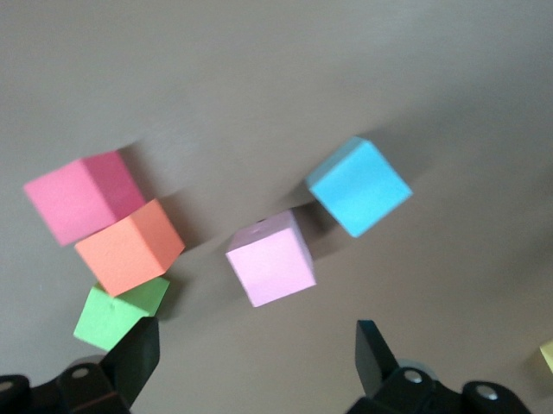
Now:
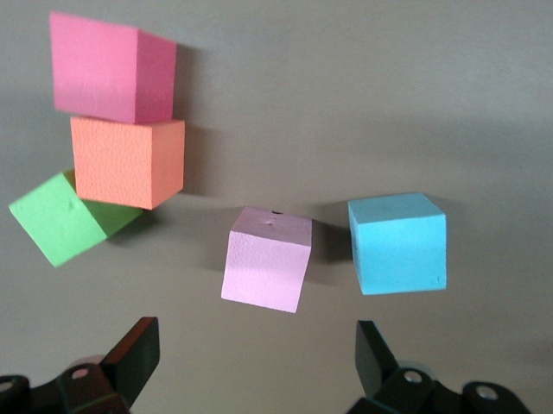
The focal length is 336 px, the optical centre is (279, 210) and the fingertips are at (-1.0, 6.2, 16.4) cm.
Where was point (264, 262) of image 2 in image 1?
[265, 260]
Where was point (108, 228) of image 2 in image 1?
[149, 308]
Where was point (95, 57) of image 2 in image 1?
[65, 194]
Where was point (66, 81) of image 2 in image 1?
[58, 222]
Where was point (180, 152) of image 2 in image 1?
[164, 221]
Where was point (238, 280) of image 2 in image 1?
[257, 286]
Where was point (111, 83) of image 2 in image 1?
[85, 205]
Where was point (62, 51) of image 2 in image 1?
[44, 204]
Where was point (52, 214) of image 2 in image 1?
[103, 321]
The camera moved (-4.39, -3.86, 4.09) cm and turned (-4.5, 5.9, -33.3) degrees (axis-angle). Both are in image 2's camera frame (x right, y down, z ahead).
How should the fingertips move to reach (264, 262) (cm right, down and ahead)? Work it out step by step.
Same point in image 1: (265, 260)
Lens distortion: small
With the camera's turn undone = (265, 260) rotated by (4.5, -5.9, 33.3) degrees = (214, 209)
Shift in y = 209 - 262 = -53 px
Pixels from centre = 209 - 210 = -1 px
Depth = (focal length * move down - pixels from centre * move ahead) / shift = (336 * (-3.86) - (-1) * 4.09) / (-53) = (-1296.96 - (-4.09)) / (-53) = -1292.87 / (-53) = 24.4 cm
Right of the camera = (x - centre x) * depth / focal length = (264 - 279) * 24.4 / 336 = -1.1 cm
Down from the camera = (y - centre y) * depth / focal length = (262 - 210) * 24.4 / 336 = 3.8 cm
Offset = (right, down, depth) - fingertips = (-1.1, 3.8, 24.4) - (-1.0, 6.2, 16.4) = (-0.1, -2.4, 8.0) cm
Is that point where the fingertips would close? no
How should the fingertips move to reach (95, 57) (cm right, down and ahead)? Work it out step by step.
Same point in image 1: (65, 194)
Lens distortion: small
With the camera's turn undone = (65, 194) rotated by (4.5, -5.9, 33.3) degrees = (67, 30)
Shift in x = 67 - 95 = -28 px
Pixels from centre = 67 - 279 = -212 px
Depth = (focal length * move right - pixels from centre * move ahead) / shift = (336 * (-4.39) - (-212) * 4.09) / (-28) = (-1475.04 - (-867.08)) / (-28) = -607.96 / (-28) = 21.7 cm
Right of the camera ≈ -12.0 cm
Down from the camera ≈ -10.0 cm
Offset = (right, down, depth) - fingertips = (-12.0, -10.0, 21.7) - (-1.0, 6.2, 16.4) = (-11.0, -16.2, 5.3) cm
Is that point where the fingertips would close? no
